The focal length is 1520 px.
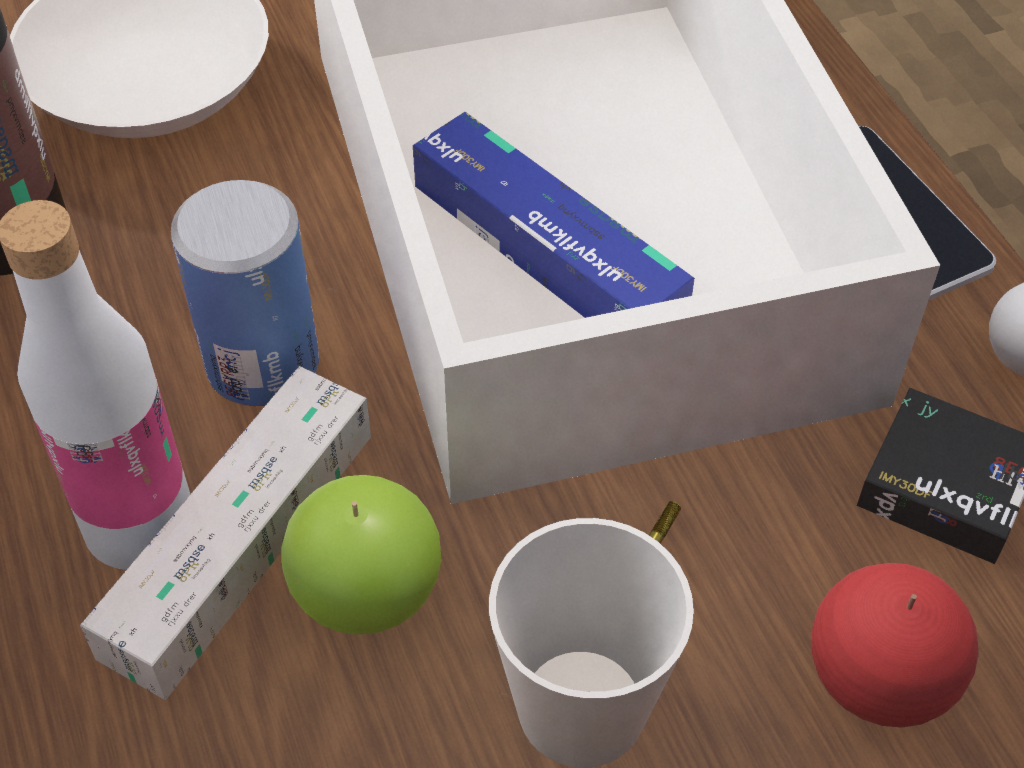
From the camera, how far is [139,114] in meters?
1.011

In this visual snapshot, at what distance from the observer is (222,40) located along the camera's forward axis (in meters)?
1.043

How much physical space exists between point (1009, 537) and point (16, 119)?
1.955ft

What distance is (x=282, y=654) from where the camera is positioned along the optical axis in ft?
2.537

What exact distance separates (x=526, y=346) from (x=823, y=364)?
0.178m

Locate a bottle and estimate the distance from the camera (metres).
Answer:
(91, 391), 0.689 metres

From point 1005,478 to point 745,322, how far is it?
0.558ft

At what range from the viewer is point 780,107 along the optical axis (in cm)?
91.0

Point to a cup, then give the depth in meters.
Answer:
(588, 635), 0.760 meters

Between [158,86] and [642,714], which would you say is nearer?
[642,714]

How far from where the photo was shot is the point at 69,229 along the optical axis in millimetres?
638

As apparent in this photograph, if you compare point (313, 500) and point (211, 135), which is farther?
point (211, 135)

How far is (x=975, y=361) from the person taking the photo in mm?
891

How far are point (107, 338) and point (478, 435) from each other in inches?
7.81

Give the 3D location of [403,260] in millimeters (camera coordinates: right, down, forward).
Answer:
(-58, -66, 810)

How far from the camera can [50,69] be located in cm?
101.7

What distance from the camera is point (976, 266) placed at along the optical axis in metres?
0.925

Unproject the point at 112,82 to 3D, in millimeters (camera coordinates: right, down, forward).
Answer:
(-271, -204, 1030)
